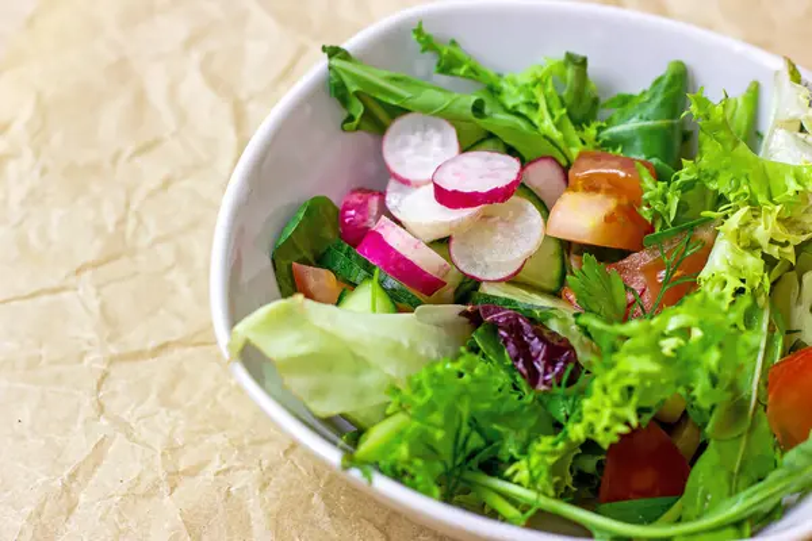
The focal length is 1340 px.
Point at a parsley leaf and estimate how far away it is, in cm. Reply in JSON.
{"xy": [598, 290], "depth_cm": 37.5}
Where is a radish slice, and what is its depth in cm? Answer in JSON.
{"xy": [403, 257], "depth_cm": 40.0}
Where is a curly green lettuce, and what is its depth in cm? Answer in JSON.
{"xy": [646, 379], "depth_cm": 33.1}
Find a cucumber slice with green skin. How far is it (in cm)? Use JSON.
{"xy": [544, 256], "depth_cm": 40.9}
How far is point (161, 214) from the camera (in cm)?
50.8
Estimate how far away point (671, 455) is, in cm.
36.6
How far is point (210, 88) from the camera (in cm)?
54.4
